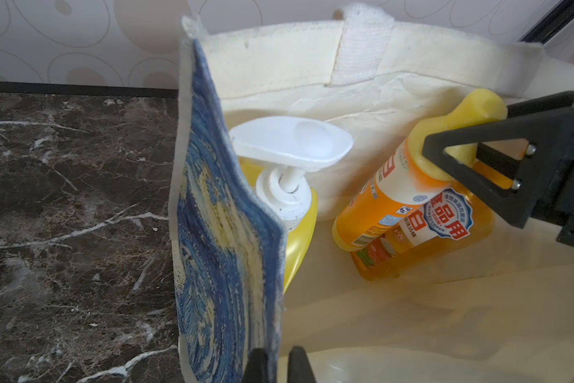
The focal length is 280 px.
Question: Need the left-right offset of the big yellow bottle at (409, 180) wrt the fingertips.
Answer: Right: 11.3 centimetres

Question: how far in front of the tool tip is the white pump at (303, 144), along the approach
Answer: 5.6 centimetres

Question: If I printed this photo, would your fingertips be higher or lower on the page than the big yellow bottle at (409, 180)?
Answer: Lower

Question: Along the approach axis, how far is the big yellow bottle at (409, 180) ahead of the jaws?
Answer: 15.5 centimetres

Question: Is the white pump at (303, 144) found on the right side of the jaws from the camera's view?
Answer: Yes

